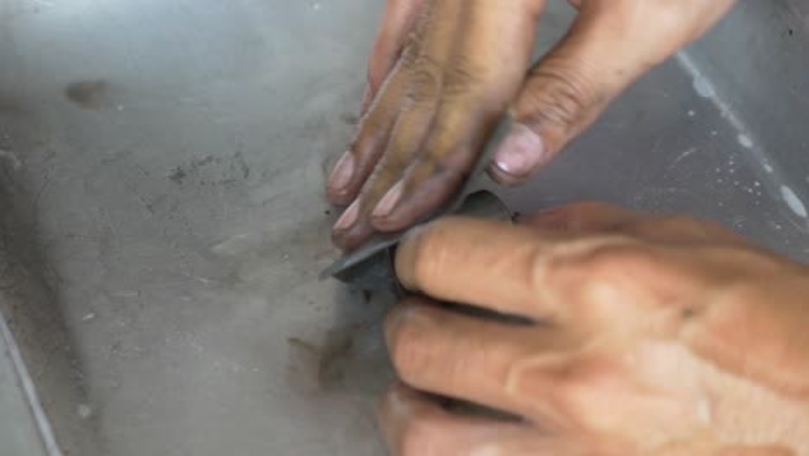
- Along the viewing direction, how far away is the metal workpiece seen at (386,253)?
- It's roughly 0.501 meters from the lens.
